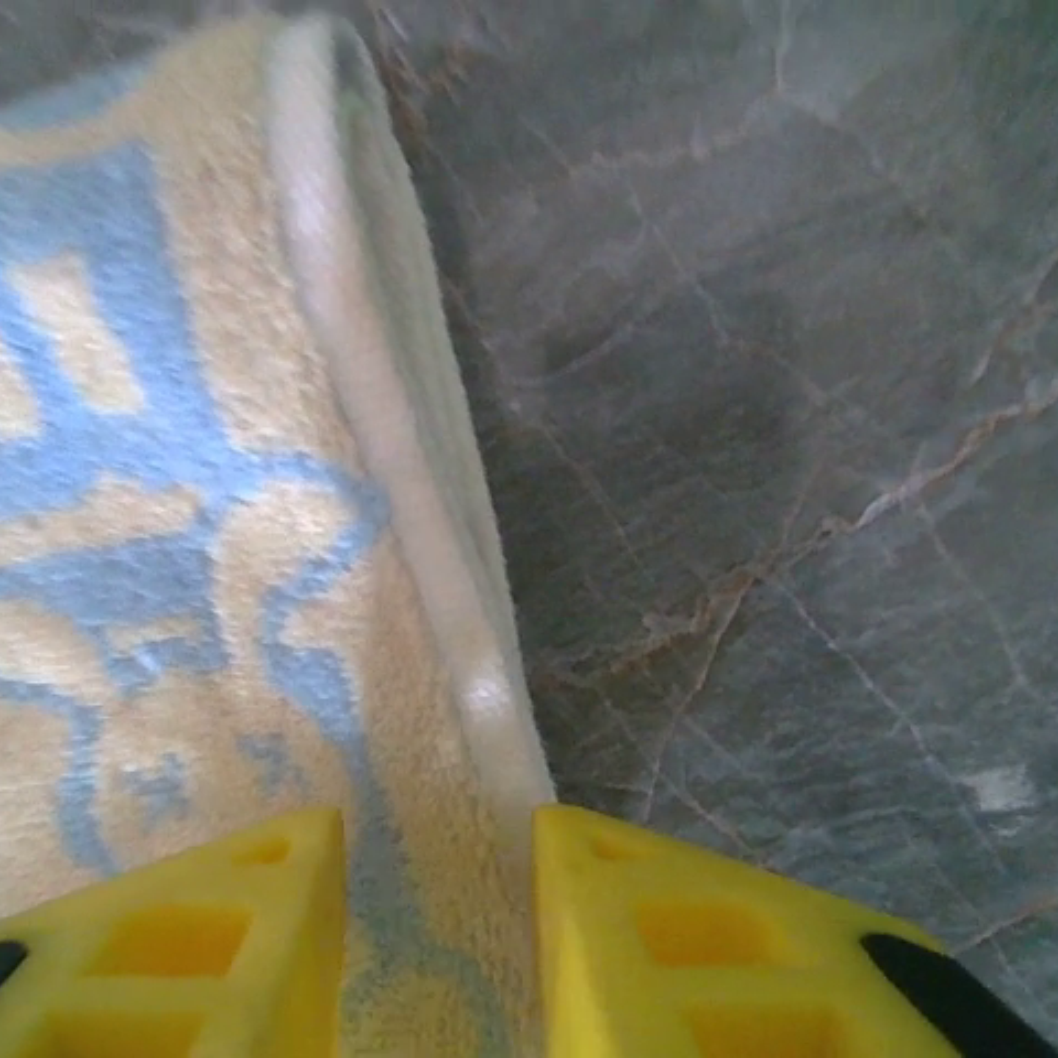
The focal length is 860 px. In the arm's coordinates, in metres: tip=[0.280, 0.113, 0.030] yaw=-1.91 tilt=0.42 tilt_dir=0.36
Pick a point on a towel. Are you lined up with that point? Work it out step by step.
Towel: pixel (113, 567)
Spot straight below the gripper: (447, 829)
Error right in the picture ≈ -0.042 m
Error up in the picture ≈ 0.028 m
Picture right, in the arm's axes = (cos(yaw), sin(yaw)) = (cos(-1.91), sin(-1.91)) = (-0.333, -0.943)
Picture up, in the arm's axes = (-sin(yaw), cos(yaw)) = (0.943, -0.333)
Move = error right · picture right + error up · picture up = -0.042 · (-0.333, -0.943) + 0.028 · (0.943, -0.333) = (0.040, 0.030) m
New position = tip + move = (0.280, 0.113) + (0.040, 0.030) = (0.320, 0.143) m
Distance to move = √(0.040² + 0.030²) = 0.050 m
Lined up (within 0.02 m)? 0.050 ≥ 0.02, so no
